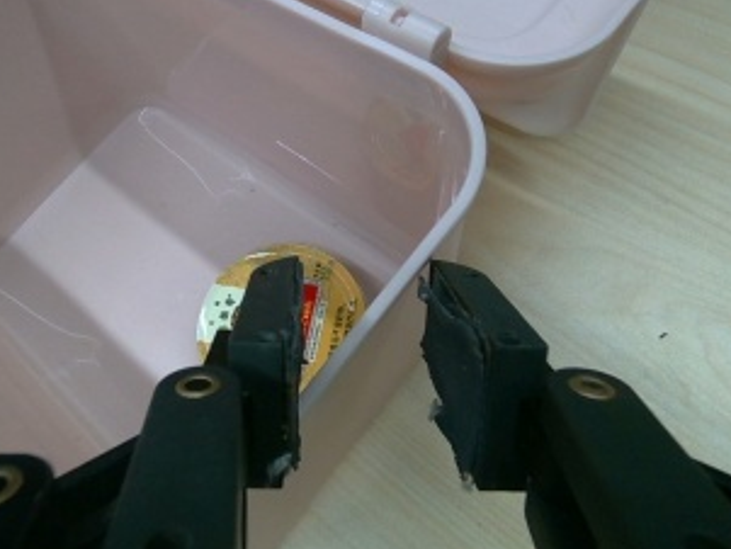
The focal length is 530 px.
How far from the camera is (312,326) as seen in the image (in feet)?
0.675

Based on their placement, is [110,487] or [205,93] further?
[205,93]

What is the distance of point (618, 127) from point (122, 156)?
0.247 meters

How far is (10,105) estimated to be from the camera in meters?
0.229

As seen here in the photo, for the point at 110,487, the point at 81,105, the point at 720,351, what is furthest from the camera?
the point at 81,105

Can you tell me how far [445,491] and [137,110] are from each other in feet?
0.809

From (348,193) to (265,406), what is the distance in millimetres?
162

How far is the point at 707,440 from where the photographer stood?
0.204 metres

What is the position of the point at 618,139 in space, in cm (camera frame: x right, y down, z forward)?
(11.4, -6.1, 24.9)

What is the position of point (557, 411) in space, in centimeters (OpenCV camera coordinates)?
(2.4, 1.7, 6.9)

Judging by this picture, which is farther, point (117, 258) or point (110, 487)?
point (117, 258)

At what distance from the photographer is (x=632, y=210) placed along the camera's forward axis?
237 millimetres

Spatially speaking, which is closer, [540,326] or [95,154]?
[540,326]

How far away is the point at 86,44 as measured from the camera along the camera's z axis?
0.779ft

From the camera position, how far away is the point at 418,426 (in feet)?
0.706

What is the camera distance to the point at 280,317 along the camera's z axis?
0.082m

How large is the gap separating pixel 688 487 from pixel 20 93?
28.0 centimetres

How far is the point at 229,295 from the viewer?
0.215 m

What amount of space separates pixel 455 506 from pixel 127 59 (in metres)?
0.251

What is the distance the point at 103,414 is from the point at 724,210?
0.282 meters

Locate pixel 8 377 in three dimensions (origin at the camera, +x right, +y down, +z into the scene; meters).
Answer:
(-0.171, 0.050, 0.238)

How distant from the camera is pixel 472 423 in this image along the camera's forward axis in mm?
81

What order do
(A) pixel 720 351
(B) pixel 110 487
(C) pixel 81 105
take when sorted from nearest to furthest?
(B) pixel 110 487
(A) pixel 720 351
(C) pixel 81 105
